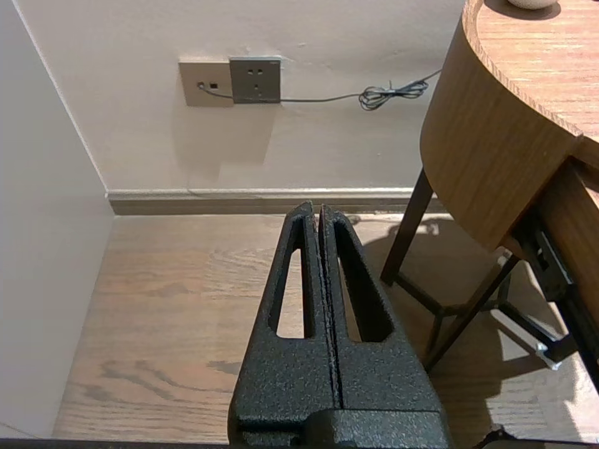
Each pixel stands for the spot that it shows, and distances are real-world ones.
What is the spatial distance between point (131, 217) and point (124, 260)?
0.371ft

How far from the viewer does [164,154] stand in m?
0.773

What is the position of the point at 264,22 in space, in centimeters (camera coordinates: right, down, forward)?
(-5.1, -29.4, 59.5)

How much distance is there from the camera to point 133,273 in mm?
787

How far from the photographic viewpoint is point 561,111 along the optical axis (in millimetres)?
316

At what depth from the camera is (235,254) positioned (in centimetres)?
83.7

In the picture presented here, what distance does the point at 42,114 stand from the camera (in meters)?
0.599

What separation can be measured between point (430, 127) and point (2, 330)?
0.569 metres

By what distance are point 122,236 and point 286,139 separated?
39.8cm

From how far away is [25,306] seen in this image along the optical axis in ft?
1.788

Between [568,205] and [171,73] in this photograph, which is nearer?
[568,205]

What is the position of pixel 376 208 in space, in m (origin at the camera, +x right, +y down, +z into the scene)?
(0.170, -0.034, 0.919)

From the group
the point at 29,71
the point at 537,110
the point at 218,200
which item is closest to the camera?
the point at 537,110

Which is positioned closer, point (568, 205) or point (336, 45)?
point (568, 205)

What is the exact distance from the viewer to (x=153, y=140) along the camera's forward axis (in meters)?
0.744

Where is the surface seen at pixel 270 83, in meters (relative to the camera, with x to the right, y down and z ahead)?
(-0.048, -0.229, 0.669)

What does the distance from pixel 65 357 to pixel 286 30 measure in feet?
2.054

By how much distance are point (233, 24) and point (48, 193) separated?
38.1 cm

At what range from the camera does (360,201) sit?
2.967 ft

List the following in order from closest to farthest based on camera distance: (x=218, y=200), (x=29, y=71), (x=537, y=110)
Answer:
(x=537, y=110) → (x=29, y=71) → (x=218, y=200)

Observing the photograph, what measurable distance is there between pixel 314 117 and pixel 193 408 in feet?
1.746

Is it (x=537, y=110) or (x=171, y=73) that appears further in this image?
(x=171, y=73)

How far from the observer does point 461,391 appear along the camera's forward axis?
69.1cm
